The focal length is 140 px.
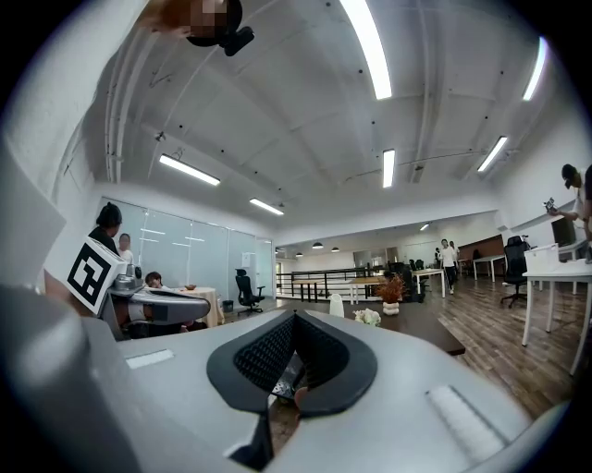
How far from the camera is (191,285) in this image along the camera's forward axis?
253.4 centimetres

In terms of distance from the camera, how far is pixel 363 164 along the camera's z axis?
3.162 meters

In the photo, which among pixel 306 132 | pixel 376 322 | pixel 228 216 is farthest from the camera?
pixel 228 216

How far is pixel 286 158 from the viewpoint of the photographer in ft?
9.998

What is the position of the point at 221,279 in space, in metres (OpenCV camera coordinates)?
(-1.976, 1.042, 3.378)

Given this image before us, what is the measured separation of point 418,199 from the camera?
313.0 cm

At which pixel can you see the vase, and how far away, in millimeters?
(336,306), 649 millimeters

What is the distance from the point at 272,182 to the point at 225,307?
371.4 centimetres

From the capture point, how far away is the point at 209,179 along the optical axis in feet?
7.660

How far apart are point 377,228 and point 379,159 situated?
1.873 metres

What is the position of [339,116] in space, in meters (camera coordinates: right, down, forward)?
(0.782, -2.258, 1.999)

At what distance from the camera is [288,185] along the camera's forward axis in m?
4.048

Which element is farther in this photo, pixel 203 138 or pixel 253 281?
pixel 253 281

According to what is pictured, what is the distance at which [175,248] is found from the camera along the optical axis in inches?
100.17

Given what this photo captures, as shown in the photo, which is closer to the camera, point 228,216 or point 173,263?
point 173,263

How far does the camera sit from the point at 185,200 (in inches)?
112.94

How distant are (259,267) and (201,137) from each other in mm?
4004

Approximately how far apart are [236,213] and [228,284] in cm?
213.7
